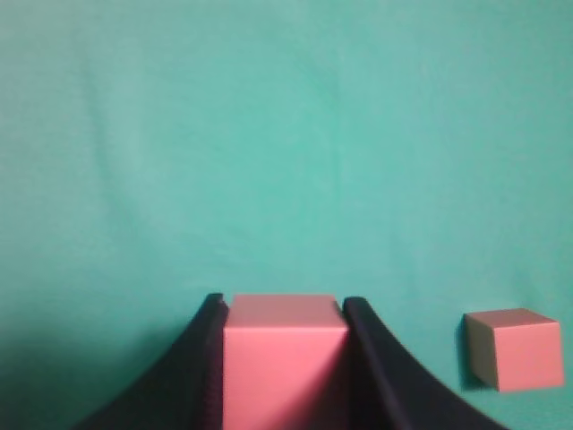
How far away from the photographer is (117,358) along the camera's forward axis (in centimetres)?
23.7

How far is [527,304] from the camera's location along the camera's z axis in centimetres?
24.4

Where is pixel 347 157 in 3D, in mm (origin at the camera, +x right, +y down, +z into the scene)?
(33, -23, 243)

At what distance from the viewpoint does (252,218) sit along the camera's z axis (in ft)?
0.789

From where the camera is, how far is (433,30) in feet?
0.808

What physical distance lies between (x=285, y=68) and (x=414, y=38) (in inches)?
2.92

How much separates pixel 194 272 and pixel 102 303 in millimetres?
51

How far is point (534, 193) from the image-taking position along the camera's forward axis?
246 mm

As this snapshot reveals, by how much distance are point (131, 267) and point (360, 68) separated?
0.165 metres

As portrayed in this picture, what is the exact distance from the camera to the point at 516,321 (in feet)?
0.732

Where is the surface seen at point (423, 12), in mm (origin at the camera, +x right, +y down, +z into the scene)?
(75, -103, 246)

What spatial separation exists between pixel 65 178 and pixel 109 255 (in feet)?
0.156

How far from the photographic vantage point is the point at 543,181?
24.7cm

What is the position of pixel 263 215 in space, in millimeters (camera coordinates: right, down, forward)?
(-14, 9, 240)

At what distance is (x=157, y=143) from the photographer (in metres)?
0.239

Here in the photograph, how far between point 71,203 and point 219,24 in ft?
0.412

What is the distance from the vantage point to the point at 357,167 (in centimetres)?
24.3

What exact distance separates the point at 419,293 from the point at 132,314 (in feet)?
0.513
